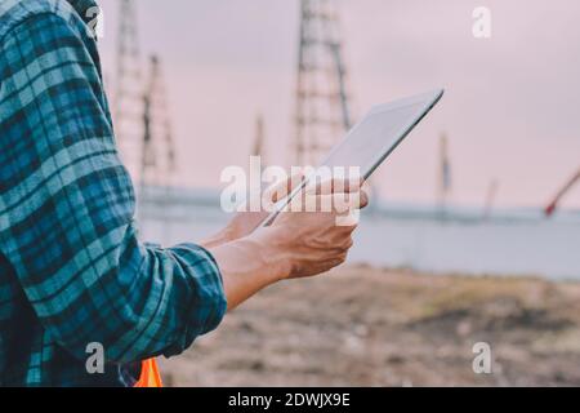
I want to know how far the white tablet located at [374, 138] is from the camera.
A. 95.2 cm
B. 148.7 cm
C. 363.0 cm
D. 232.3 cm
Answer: B.
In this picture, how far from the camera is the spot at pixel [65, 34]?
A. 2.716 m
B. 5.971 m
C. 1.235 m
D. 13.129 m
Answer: C.
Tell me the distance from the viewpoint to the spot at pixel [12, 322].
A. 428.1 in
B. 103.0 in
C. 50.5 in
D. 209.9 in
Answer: C.
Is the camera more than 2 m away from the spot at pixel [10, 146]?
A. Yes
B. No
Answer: B.
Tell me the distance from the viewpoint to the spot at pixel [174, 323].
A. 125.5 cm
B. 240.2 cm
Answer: A.
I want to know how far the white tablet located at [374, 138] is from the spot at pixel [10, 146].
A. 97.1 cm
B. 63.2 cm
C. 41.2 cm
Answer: C.
